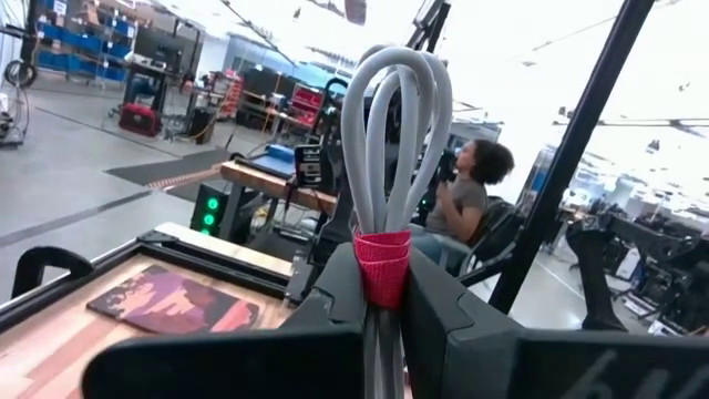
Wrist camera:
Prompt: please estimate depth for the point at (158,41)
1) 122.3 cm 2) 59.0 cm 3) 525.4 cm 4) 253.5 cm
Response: 3)

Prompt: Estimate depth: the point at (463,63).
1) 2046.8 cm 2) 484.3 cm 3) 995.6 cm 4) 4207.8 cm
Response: 2)

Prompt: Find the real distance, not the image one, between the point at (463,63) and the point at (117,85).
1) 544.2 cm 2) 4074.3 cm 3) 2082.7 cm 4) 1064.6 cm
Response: 1)

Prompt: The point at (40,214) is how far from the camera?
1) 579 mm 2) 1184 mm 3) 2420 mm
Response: 3)

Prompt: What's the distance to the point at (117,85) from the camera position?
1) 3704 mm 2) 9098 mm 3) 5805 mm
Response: 3)

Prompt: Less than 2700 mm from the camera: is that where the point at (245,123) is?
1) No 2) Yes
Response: 1)

